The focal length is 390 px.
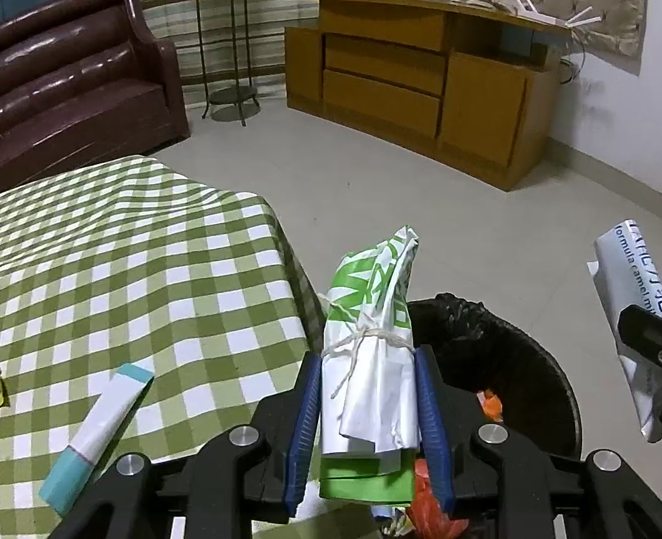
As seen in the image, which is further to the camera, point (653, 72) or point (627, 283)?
point (653, 72)

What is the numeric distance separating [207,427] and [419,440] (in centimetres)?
9.3

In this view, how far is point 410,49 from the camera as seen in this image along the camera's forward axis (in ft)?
4.328

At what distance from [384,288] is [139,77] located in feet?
7.062

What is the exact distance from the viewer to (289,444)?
7.8 centimetres

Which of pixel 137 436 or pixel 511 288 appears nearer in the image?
pixel 137 436

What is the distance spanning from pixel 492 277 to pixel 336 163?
80.5 cm

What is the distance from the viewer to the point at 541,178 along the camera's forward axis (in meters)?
1.469

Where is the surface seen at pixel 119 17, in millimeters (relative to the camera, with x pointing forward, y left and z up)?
(1581, 1237, 1398)

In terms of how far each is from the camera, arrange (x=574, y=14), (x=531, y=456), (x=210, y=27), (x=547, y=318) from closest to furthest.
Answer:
(x=531, y=456) → (x=547, y=318) → (x=574, y=14) → (x=210, y=27)

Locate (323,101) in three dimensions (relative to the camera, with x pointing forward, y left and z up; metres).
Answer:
(1.826, 0.050, 0.847)

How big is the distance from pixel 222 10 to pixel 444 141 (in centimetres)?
140.4

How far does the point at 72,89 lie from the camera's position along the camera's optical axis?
150.6 cm

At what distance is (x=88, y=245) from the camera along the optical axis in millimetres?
239

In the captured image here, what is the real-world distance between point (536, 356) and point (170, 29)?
2377mm

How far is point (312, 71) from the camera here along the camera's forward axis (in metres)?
1.760

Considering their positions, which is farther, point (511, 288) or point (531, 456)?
point (511, 288)

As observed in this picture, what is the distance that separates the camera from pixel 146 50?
1554 mm

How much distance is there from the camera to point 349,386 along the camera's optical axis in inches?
3.94

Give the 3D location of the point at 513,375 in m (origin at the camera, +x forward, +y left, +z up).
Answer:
(0.323, -0.169, -0.100)

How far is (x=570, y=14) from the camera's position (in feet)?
3.678

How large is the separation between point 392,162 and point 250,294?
1.444 meters

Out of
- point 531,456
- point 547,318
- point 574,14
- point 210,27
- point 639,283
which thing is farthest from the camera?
point 210,27
